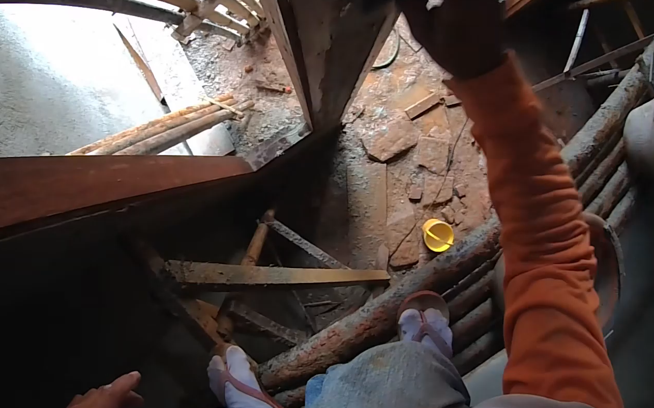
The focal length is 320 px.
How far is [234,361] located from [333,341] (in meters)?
0.180

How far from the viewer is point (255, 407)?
17.99 inches

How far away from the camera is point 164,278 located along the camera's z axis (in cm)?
56.6

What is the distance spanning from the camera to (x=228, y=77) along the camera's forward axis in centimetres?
194.2

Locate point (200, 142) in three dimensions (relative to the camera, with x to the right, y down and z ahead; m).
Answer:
(-0.827, -0.409, 1.952)

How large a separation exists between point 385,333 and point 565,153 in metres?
0.493

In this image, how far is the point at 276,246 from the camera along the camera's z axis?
5.088 feet

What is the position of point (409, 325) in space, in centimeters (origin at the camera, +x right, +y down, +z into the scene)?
(13.8, 19.9, 48.4)

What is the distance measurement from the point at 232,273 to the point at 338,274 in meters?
0.530

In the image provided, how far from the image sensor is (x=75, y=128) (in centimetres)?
88.5

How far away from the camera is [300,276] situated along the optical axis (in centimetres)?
95.1

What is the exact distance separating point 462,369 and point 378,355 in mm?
435

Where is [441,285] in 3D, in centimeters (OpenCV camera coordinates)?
(19.7, 13.9, 50.6)

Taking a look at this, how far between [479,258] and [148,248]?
648mm

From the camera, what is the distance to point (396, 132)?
1.956m

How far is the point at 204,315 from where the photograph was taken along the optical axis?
0.618 meters

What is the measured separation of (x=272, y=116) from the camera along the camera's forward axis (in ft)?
6.434
